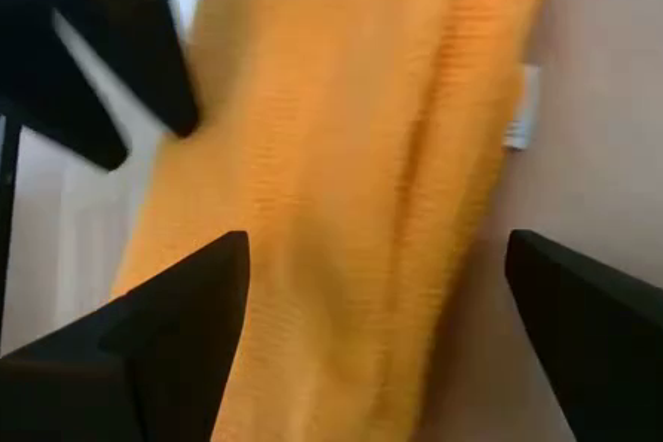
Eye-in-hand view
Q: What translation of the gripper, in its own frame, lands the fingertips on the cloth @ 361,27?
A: left by 0.3 inches / up by 1.9 inches / forward by 1.0 inches
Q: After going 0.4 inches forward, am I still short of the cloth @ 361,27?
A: yes
